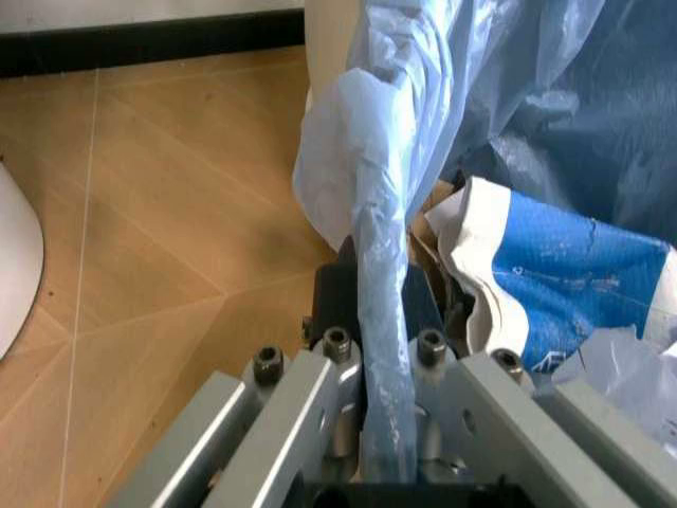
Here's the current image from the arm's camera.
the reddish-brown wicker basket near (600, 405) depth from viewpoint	not in view
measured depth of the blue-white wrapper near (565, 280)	174 millimetres
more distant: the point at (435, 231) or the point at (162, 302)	the point at (162, 302)
